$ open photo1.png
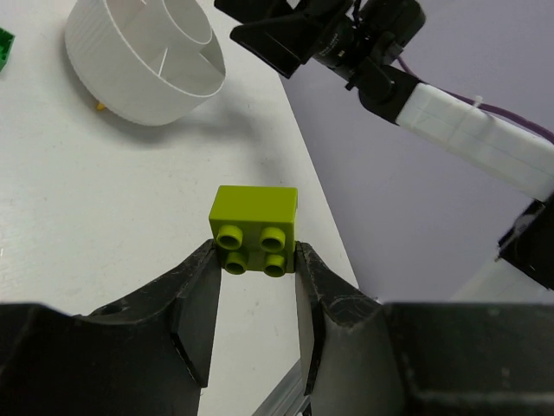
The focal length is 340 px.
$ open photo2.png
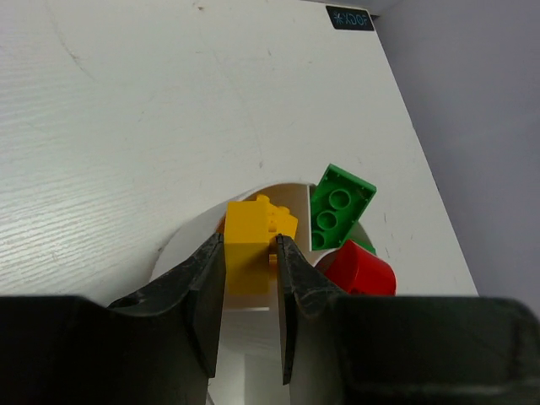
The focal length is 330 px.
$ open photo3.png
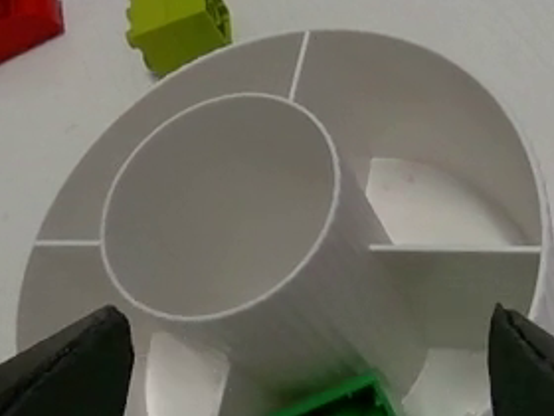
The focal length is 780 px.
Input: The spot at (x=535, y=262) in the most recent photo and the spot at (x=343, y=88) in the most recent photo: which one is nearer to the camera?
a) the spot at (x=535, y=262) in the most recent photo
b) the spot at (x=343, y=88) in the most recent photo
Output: a)
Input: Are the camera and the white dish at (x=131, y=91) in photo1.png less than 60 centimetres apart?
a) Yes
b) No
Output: a)
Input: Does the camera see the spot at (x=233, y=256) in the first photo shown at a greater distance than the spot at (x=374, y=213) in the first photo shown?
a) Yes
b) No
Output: b)
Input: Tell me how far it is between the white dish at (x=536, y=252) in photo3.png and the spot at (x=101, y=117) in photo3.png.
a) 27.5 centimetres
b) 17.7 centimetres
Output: a)
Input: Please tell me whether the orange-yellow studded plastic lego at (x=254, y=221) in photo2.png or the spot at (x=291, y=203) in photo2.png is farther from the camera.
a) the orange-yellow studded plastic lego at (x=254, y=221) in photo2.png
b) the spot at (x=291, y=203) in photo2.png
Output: b)
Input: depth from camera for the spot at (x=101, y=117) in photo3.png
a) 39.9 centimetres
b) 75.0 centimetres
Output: a)
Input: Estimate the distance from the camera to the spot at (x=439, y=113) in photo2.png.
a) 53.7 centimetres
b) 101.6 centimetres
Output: a)
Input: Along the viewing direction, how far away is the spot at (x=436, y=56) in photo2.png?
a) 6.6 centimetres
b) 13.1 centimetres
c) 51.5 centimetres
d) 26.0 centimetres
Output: c)
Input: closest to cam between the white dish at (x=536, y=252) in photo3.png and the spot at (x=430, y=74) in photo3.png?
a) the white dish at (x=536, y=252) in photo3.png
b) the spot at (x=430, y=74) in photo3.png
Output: a)
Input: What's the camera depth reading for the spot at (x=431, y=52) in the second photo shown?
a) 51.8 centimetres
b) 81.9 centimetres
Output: a)
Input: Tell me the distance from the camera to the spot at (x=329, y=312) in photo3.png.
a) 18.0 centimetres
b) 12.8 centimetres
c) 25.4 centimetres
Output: a)
